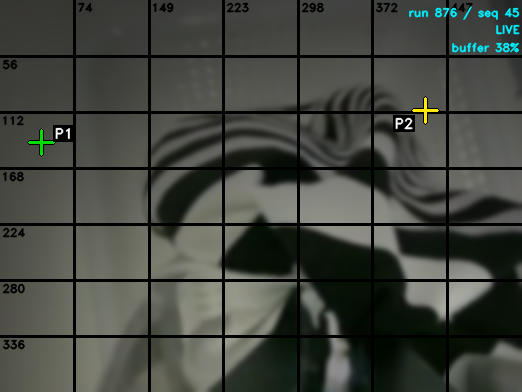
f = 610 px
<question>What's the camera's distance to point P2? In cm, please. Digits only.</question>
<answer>45.2</answer>
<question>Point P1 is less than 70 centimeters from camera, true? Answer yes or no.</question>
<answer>Yes</answer>
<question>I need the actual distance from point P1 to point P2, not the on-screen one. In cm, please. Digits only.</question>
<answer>29.1</answer>
